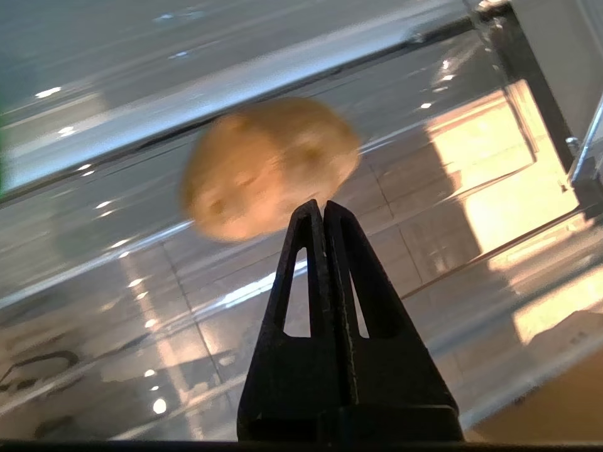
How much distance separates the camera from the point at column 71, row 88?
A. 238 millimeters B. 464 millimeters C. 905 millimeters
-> A.
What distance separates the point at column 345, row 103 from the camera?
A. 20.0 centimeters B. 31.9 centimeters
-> B.
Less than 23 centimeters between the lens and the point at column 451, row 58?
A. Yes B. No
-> B.
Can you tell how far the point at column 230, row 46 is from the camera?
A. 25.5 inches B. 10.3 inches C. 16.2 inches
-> B.
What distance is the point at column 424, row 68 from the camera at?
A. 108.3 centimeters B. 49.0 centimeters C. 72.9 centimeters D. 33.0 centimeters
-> D.
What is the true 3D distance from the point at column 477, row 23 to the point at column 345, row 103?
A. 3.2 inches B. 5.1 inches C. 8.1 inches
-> B.
